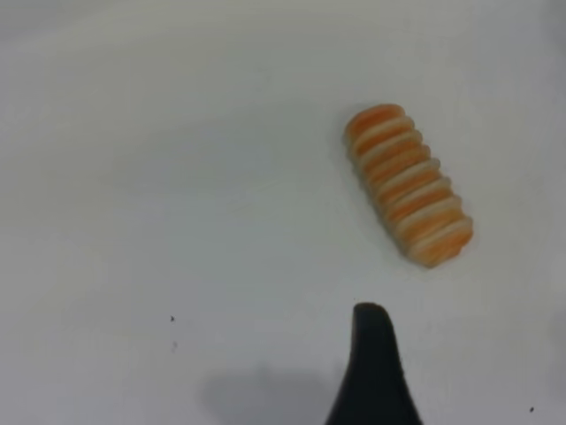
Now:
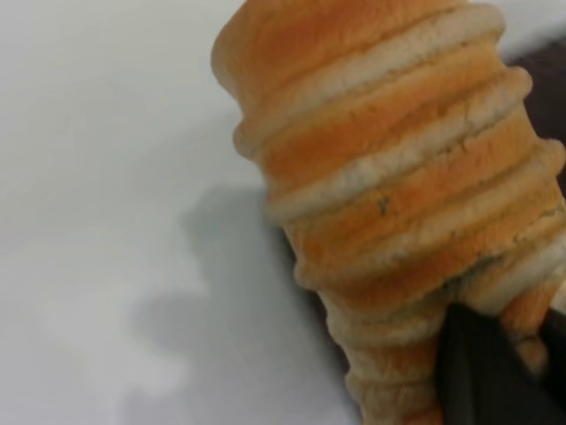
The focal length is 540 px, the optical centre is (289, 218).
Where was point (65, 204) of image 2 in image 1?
[340, 69]
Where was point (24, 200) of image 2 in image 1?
[317, 62]
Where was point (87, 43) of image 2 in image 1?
out of view
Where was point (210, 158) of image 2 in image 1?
[437, 59]
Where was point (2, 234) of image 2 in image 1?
[301, 78]
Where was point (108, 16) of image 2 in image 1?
out of view
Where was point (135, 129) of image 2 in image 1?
[391, 33]
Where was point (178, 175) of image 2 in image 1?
[413, 66]
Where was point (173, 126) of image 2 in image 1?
[416, 35]
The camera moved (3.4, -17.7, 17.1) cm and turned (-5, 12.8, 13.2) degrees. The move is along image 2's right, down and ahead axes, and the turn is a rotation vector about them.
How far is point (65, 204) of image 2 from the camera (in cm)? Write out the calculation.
In image 1: (340, 69)
Lens distortion: small
With the camera's turn undone = (340, 69) rotated by (5, -12.8, -13.2) degrees = (177, 21)
Parallax in y = 21 - 204 = -183 px
Pixels from centre = 21 - 218 = -197 px
Depth = (focal length * move down - pixels from centre * move ahead) / parallax = (540 * (-17.7) - (-197) * 17.1) / (-183) = (-9558 - (-3368.7)) / (-183) = -6189.3 / (-183) = 33.8 cm
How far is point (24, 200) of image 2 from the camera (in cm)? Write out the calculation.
In image 1: (317, 62)
Lens distortion: small
With the camera's turn undone = (317, 62) rotated by (5, -12.8, -13.2) degrees = (151, 18)
Parallax in y = 18 - 200 = -182 px
Pixels from centre = 18 - 218 = -200 px
Depth = (focal length * move down - pixels from centre * move ahead) / parallax = (540 * (-17.7) - (-200) * 17.1) / (-182) = (-9558 - (-3420)) / (-182) = -6138 / (-182) = 33.7 cm
